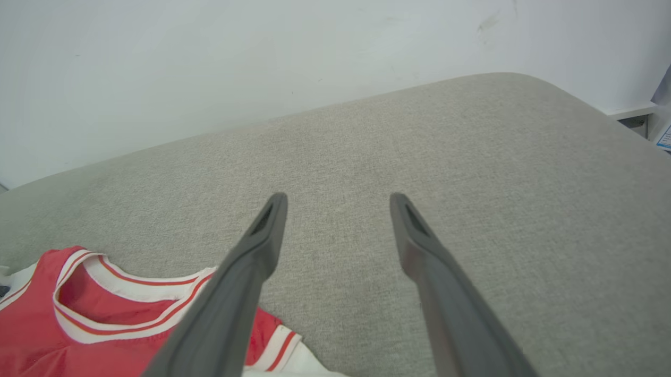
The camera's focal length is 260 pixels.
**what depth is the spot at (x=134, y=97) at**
23.1 inches

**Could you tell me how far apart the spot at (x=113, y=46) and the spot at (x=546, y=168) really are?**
30.2 inches

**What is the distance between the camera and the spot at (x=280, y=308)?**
7.4 inches

